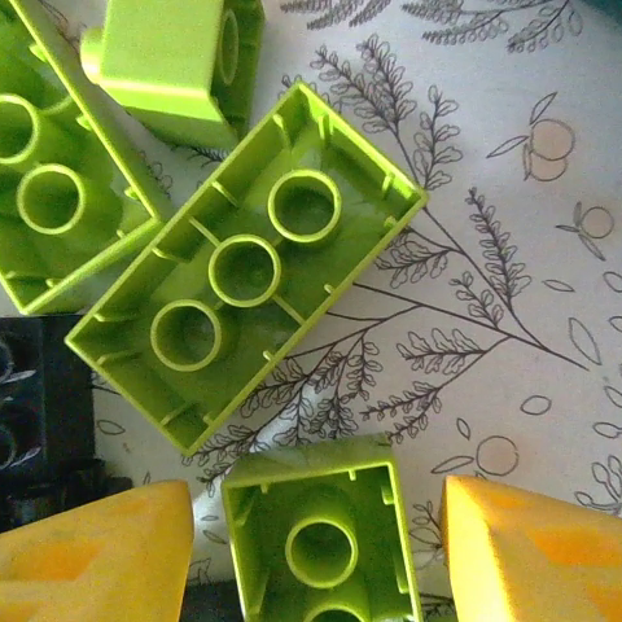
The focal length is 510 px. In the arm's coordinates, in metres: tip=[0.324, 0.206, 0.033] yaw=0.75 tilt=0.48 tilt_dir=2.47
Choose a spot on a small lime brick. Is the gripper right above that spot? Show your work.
Small lime brick: pixel (314, 557)
Going straight down, the gripper lands at: (317, 503)
Gap right in the picture: about -0.001 m
Gap up in the picture: about -0.013 m
Picture right, in the arm's axes = (cos(yaw), sin(yaw)) = (cos(0.75), sin(0.75)) = (0.732, 0.682)
Picture up, in the arm's axes = (-sin(yaw), cos(yaw)) = (-0.682, 0.732)
Move = gap right * picture right + gap up * picture up = -0.001 * (0.732, 0.682) + (-0.013) * (-0.682, 0.732) = (0.008, -0.010) m
New position = tip + move = (0.324, 0.206) + (0.008, -0.010) = (0.332, 0.196) m
Length of the move = sqrt(0.008^2 + (-0.010)^2) = 0.013 m
Lined up (within 0.02 m)? 0.013 < 0.02, so yes
